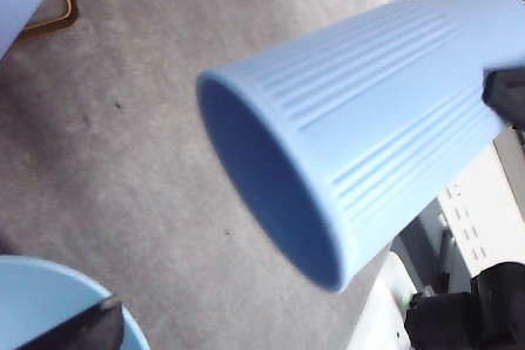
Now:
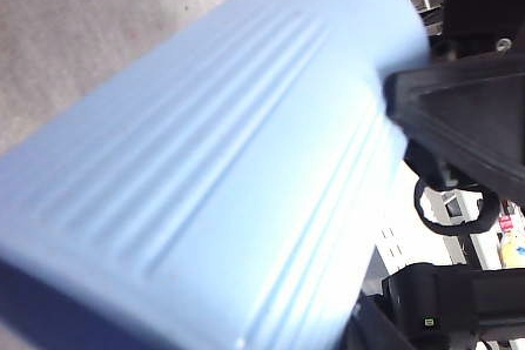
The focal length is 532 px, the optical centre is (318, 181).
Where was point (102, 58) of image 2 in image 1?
[227, 61]
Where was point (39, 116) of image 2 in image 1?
[180, 105]
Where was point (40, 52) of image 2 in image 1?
[181, 53]
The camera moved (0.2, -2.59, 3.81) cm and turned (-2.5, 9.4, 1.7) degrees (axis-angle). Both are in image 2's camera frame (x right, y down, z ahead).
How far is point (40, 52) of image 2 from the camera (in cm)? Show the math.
Match in image 1: (181, 53)
Lens distortion: small
With the camera's turn undone = (181, 53) rotated by (2.5, -9.4, -1.7) degrees = (76, 25)
Shift in x = 76 − 40 = 36 px
Pixels from centre = 76 − 318 = -242 px
Depth = (focal length × move right − pixels from centre × move ahead) / shift = (532 × 0.2 − (-242) × 3.81) / 36 = (106.4 − (-922.02)) / 36 = 1028.42 / 36 = 28.6 cm
